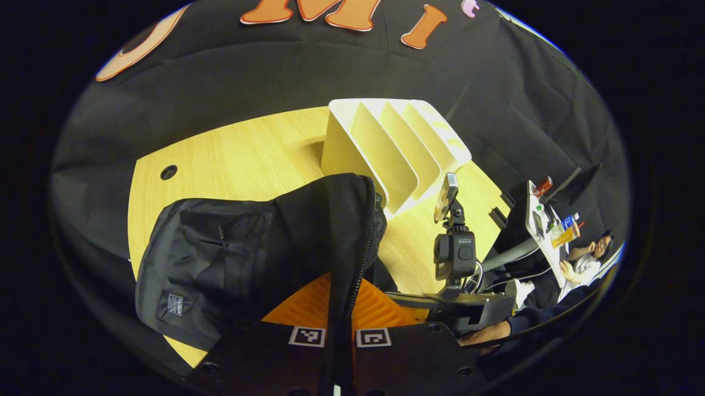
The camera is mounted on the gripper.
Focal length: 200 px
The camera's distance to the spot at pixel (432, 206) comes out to 0.526 m.
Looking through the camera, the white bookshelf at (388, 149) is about 0.383 m away.
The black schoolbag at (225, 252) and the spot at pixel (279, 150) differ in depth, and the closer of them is the black schoolbag at (225, 252).
